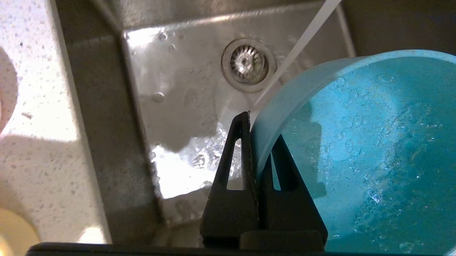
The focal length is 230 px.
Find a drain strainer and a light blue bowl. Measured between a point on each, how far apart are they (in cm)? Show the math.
Drain strainer: pixel (247, 58), depth: about 47.2 cm
Light blue bowl: pixel (361, 114), depth: about 14.9 cm
Gap in the image plane: about 14.4 cm
Depth gap = 47.2 - 14.9 = 32.3 cm
Straight-line distance = sqrt(gap in the image plane^2 + depth gap^2) = sqrt(14.4^2 + 32.3^2) = 35.4 cm
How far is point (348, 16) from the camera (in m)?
0.480
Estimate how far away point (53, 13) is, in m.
0.220
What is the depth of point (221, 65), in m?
0.461
